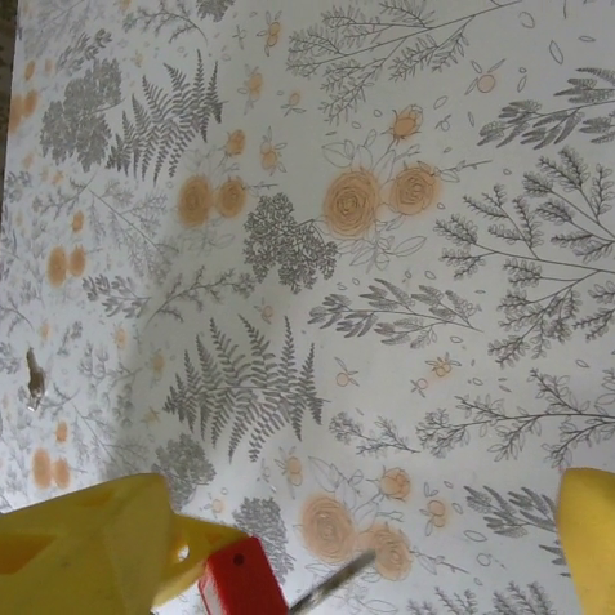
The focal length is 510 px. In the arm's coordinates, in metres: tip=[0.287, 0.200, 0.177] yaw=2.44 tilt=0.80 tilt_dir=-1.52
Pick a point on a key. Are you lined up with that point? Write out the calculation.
Key: pixel (246, 579)
Spot straight below the gripper: (570, 414)
Offset right in the picture ≈ -0.090 m
Offset up in the picture ≈ -0.053 m
Picture right, in the arm's axes = (cos(yaw), sin(yaw)) = (cos(2.44), sin(2.44)) = (-0.764, 0.645)
Picture up, in the arm's axes = (-sin(yaw), cos(yaw)) = (-0.645, -0.764)
Move = offset right × picture right + offset up × picture up = -0.090 × (-0.764, 0.645) + (-0.053) × (-0.645, -0.764) = (0.103, -0.018) m
Goal = tip + move = (0.287, 0.200) + (0.103, -0.018) = (0.390, 0.182) m
Distance to move = √(0.103² + (-0.018)²) = 0.105 m
Lined up (within 0.02 m)? 0.105 ≥ 0.02, so no
